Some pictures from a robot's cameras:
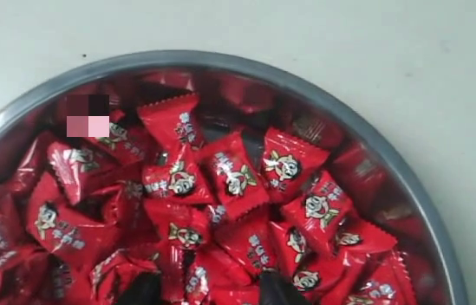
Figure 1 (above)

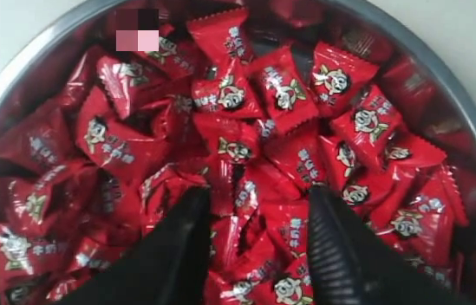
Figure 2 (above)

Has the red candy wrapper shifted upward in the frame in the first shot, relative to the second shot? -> No.
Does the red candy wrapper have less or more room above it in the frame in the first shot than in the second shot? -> More.
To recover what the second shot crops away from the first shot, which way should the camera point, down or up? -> Up.
